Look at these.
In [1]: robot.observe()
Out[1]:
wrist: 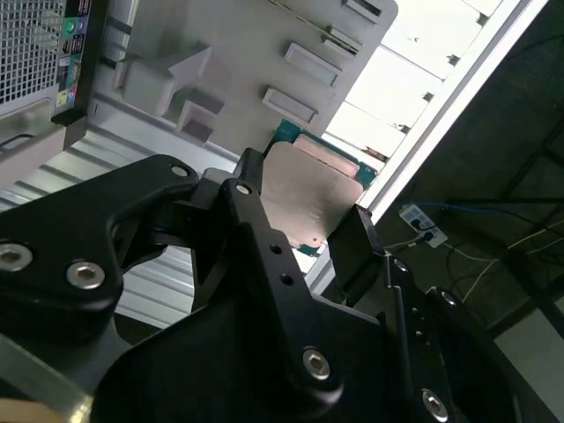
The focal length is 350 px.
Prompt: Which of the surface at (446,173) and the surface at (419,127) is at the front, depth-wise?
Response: surface at (419,127)

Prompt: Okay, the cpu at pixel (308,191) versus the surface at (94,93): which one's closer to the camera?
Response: cpu at pixel (308,191)

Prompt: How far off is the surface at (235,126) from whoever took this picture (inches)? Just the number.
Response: 15.0

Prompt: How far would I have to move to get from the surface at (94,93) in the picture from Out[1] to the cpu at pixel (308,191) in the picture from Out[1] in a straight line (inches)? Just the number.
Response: 13.2

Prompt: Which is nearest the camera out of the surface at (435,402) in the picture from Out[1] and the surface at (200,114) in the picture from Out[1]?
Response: surface at (435,402) in the picture from Out[1]

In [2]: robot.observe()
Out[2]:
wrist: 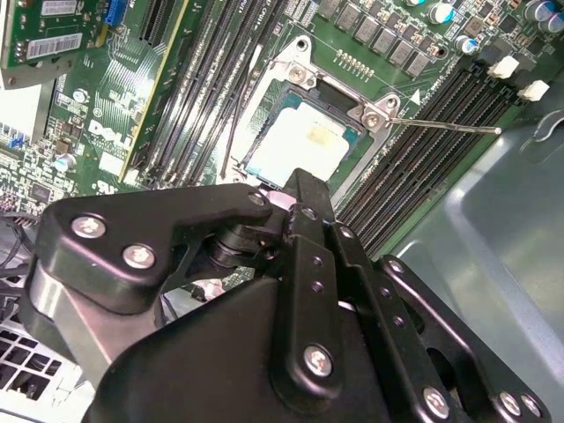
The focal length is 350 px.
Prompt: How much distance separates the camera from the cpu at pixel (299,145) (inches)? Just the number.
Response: 7.6

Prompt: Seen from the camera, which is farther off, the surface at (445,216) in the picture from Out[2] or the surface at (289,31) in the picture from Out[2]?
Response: surface at (445,216) in the picture from Out[2]

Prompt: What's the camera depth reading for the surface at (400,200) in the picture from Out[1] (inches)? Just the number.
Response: 51.8

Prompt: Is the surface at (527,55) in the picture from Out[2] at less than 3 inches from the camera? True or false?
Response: False

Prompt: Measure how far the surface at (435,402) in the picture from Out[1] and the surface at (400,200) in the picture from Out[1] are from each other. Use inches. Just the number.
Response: 51.9

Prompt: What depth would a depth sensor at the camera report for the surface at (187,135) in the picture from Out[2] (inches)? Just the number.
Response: 7.9

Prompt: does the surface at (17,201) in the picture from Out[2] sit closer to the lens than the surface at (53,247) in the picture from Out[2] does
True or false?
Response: False

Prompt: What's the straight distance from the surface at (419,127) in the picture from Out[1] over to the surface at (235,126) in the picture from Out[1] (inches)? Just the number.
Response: 7.9

